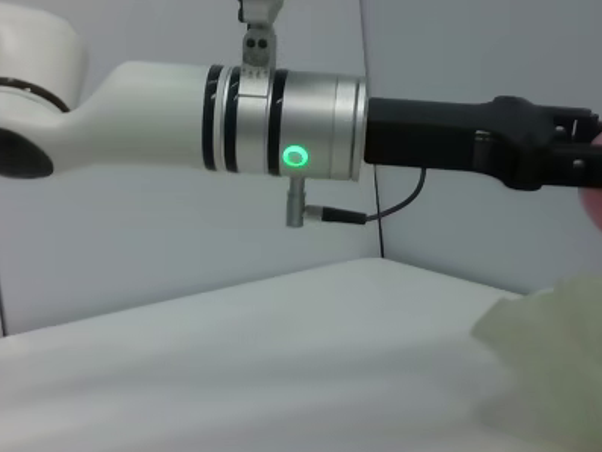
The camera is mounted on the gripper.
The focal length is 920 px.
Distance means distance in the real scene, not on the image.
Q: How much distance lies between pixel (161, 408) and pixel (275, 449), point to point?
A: Close to 0.115 m.
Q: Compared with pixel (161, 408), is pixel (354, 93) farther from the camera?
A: No
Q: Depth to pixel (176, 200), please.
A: Roughly 0.909 m from the viewpoint.
